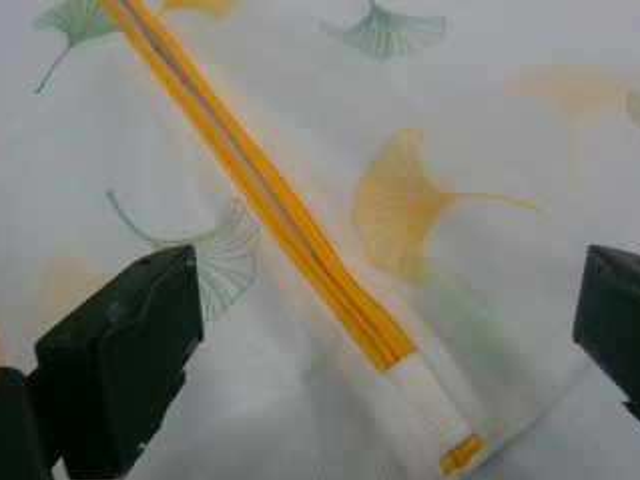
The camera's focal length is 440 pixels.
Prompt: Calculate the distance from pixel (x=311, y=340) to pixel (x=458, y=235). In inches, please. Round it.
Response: 2 inches.

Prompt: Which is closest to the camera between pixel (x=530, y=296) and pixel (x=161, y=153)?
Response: Pixel (x=530, y=296).

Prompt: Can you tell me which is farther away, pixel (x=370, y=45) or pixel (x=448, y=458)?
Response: Pixel (x=370, y=45).

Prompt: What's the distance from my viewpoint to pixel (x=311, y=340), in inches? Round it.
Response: 5 inches.

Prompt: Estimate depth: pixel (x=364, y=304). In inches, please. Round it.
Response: 5 inches.

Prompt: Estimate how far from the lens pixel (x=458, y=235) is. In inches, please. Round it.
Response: 6 inches.

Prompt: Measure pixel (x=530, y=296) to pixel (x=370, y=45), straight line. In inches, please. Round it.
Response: 5 inches.

